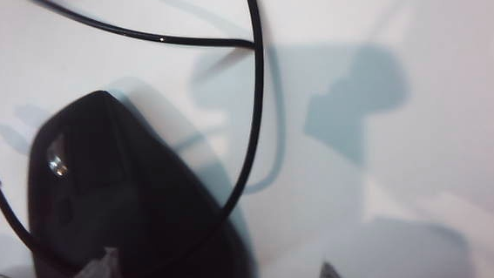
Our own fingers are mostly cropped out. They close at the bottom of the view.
tcp to the black mouse at (123, 220) along the approach axis, how far
A) 1.0 inches B) 1.7 inches C) 3.0 inches D) 5.2 inches
B
Which side of the fingers is the black mouse at (123, 220) on, and how far over?
A) 1.6 inches left B) 1.6 inches right
A
